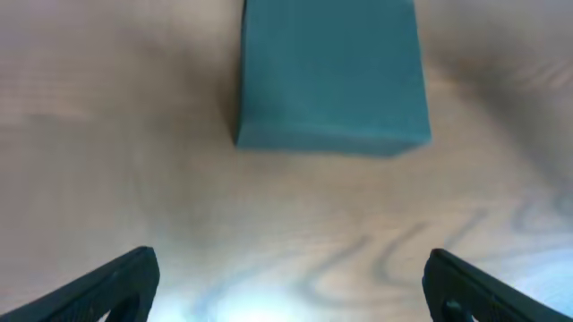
Query: camera to point (535, 59) distance pls
I need it in centimeters. Leave out the unit.
Result: 52.1
Query: Need depth of point (501, 134) from the camera. I need it in centimeters. Leave out the unit.
Result: 45.4
Query: Which sits in front relative to the camera, point (16, 272) or point (542, 137)?
Result: point (16, 272)
Query: Can you measure point (474, 211) to point (227, 199) (centimeters)? Leave out the unit.
Result: 34.0
